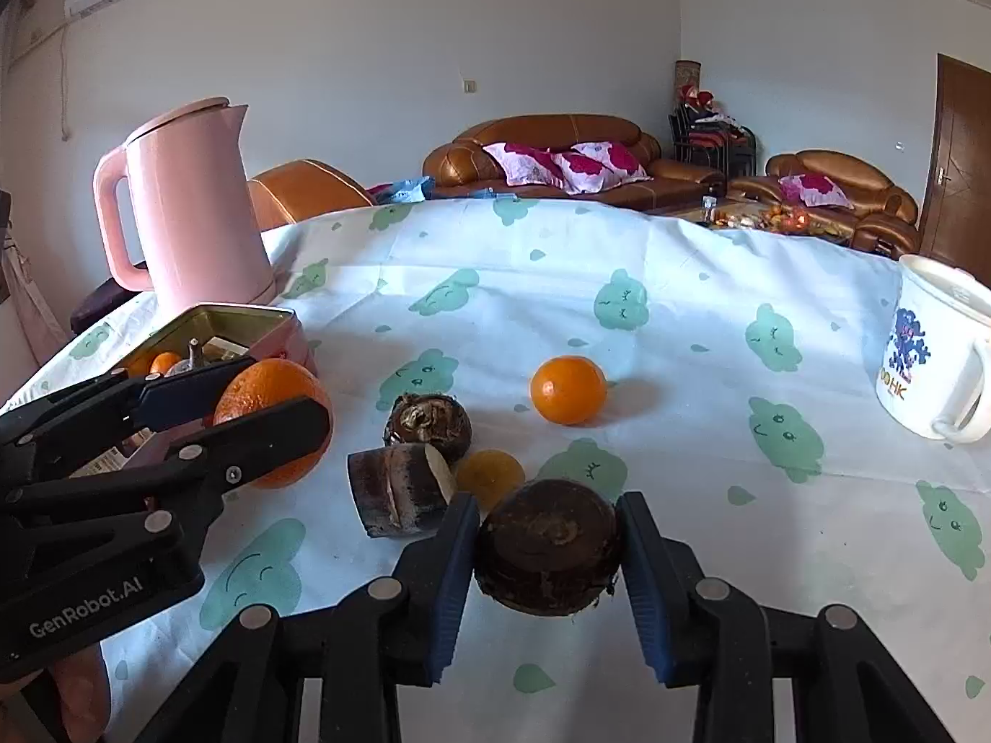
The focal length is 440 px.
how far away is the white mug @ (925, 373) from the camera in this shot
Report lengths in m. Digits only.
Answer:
0.196
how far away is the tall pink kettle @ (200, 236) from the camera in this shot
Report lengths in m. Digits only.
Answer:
0.303
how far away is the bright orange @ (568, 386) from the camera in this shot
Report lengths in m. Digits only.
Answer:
0.222
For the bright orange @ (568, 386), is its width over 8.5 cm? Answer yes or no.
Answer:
No
